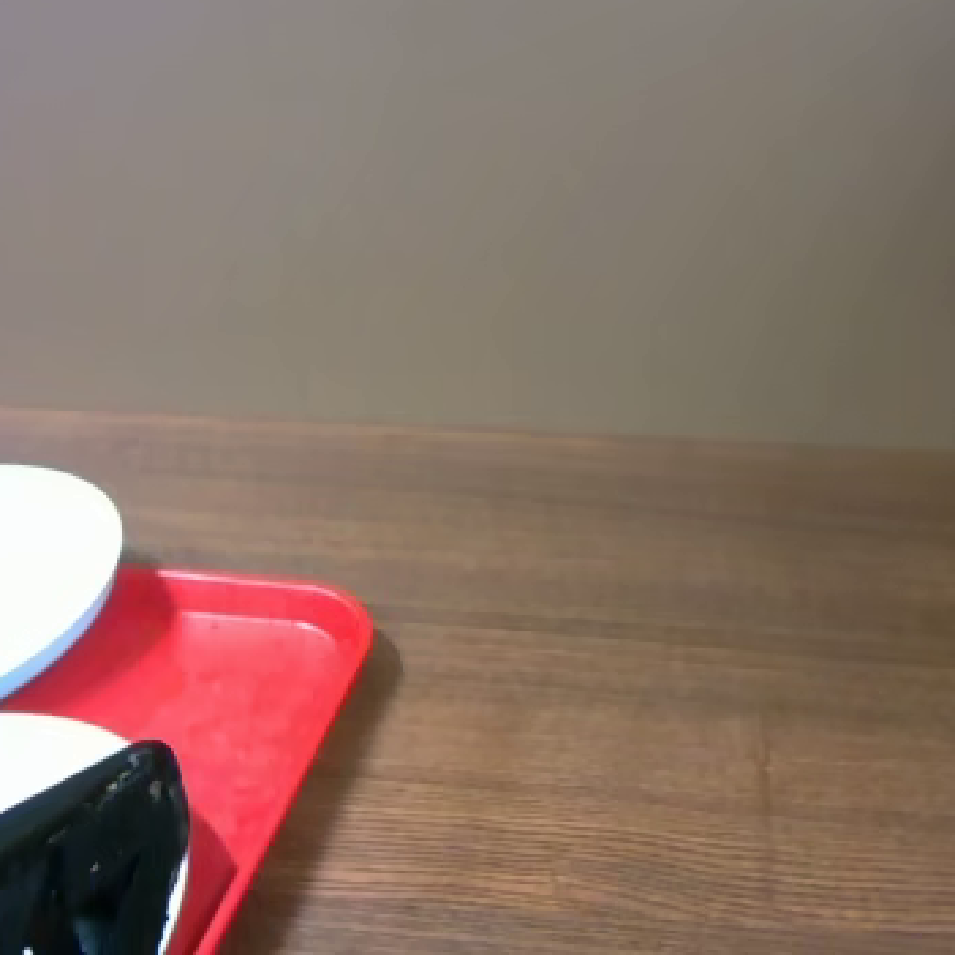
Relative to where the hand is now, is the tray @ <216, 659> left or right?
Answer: Left
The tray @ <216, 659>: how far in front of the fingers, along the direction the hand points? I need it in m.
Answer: 0.245 m
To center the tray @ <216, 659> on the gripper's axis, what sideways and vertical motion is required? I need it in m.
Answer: Left by 0.176 m and down by 0.170 m
